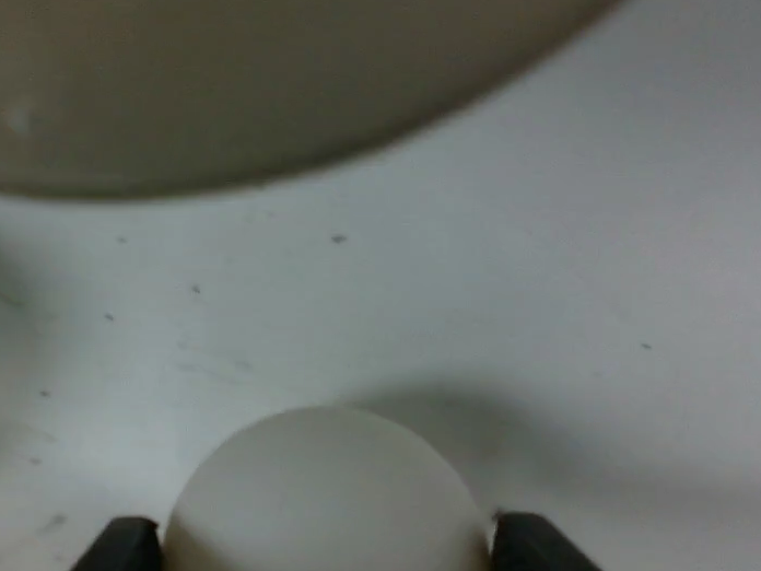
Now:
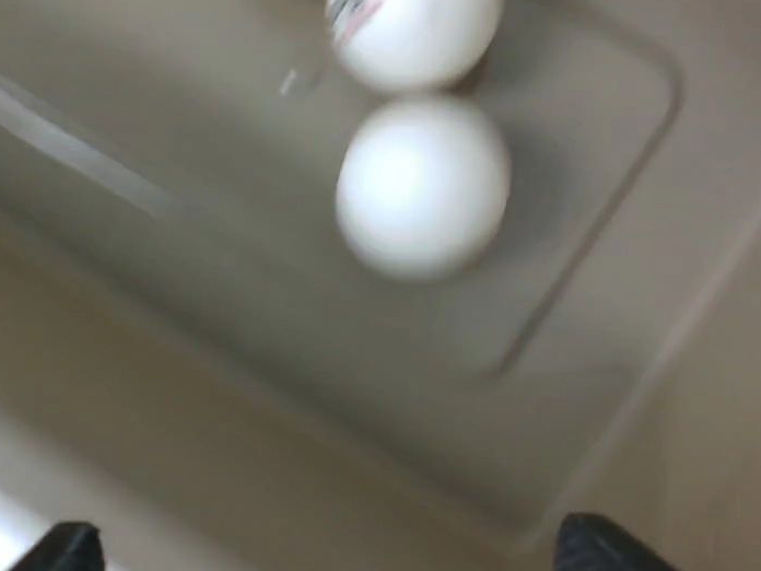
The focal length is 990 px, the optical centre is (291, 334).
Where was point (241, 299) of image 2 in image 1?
out of view
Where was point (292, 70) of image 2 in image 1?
out of view
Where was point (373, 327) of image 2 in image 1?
out of view
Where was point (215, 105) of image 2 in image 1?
out of view
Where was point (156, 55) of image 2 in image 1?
out of view
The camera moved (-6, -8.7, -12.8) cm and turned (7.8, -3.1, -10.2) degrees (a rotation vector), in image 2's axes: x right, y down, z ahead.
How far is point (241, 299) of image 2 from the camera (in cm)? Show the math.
Same point in image 1: out of view, so can't triangulate
Depth by eye ≈ 26.7 cm
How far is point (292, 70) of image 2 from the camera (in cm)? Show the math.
Same point in image 1: out of view, so can't triangulate
Depth by eye ≈ 26.6 cm
